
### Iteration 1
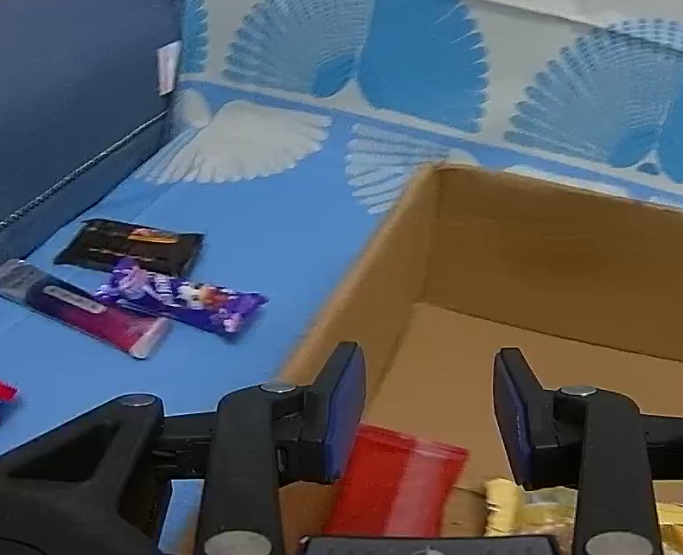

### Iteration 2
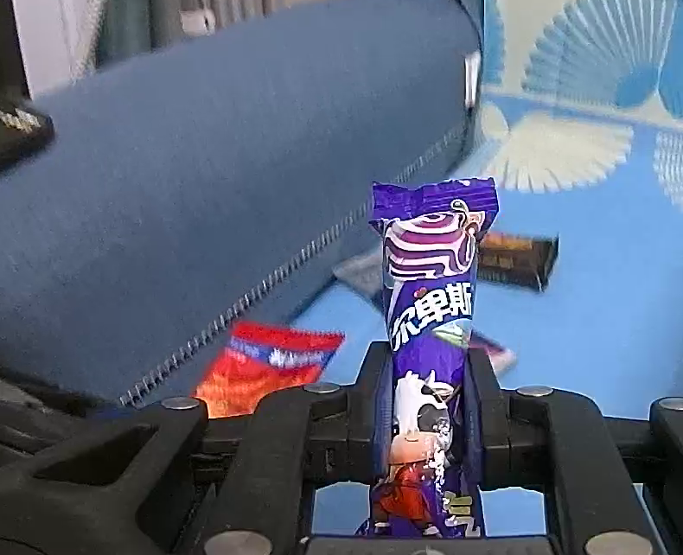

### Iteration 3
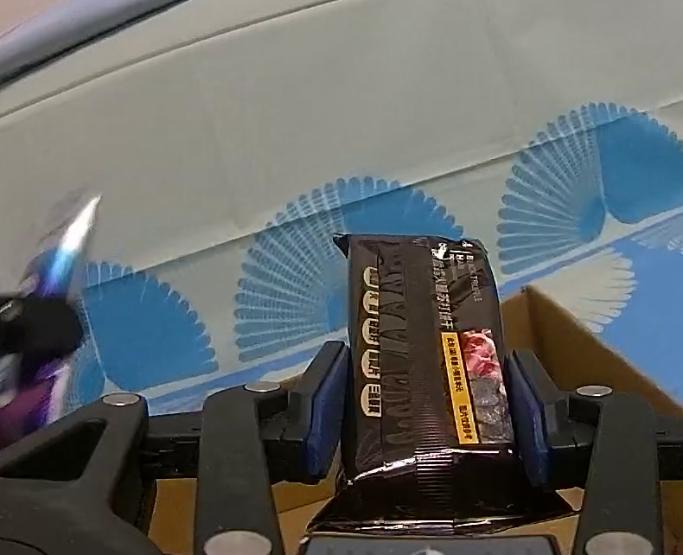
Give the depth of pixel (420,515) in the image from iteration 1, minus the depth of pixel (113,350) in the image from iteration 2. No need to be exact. -5 cm
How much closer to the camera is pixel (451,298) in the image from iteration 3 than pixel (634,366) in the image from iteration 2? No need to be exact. 23 cm
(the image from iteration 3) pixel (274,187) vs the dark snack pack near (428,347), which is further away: pixel (274,187)
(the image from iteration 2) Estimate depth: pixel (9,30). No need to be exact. around 96 cm
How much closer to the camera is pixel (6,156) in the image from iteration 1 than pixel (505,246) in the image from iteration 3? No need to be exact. 26 cm
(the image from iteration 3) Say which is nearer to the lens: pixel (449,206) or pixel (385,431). pixel (385,431)
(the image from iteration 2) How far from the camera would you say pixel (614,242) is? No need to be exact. around 49 cm
